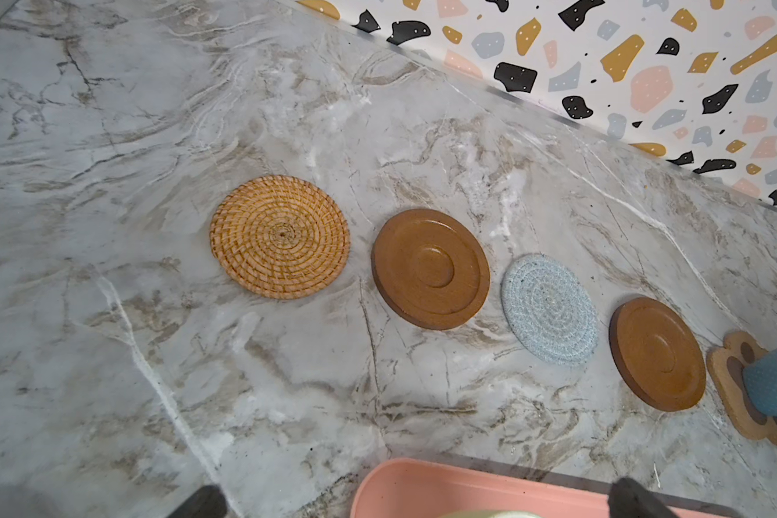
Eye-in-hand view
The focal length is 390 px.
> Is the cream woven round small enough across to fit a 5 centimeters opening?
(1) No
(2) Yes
(1)
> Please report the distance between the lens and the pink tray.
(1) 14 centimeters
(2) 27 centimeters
(2)
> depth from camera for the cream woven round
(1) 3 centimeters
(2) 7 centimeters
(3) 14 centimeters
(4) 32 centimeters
(4)
